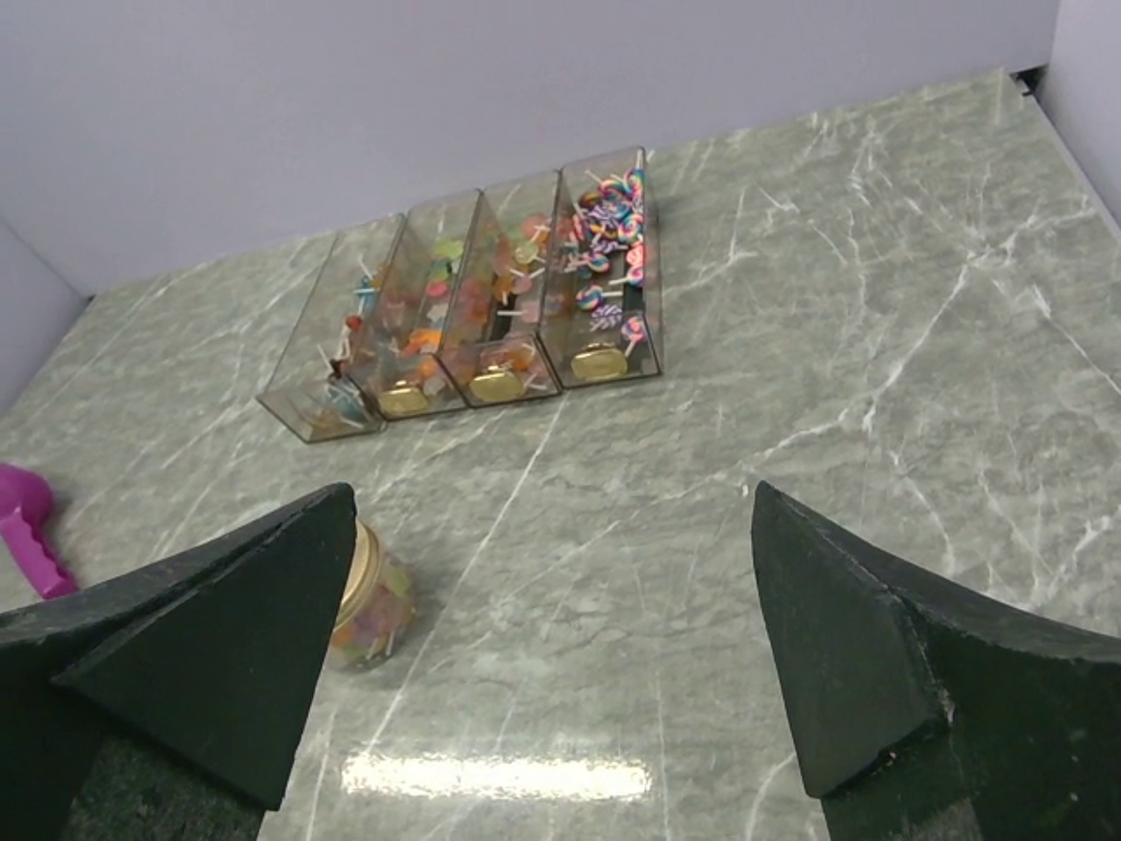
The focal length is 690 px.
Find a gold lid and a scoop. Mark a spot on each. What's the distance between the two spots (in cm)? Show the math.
Gold lid: at (598, 363), depth ≈ 49.7 cm
Scoop: at (32, 508), depth ≈ 62.4 cm
Offset in the image plane ≈ 52.8 cm
Depth offset = 62.4 - 49.7 = 12.7 cm
Total distance = √(offset in the image plane² + depth offset²) = √(52.8² + 12.7²) = 54.3 cm
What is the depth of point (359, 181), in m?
0.778
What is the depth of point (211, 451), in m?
0.635
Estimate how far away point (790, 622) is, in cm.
12.1
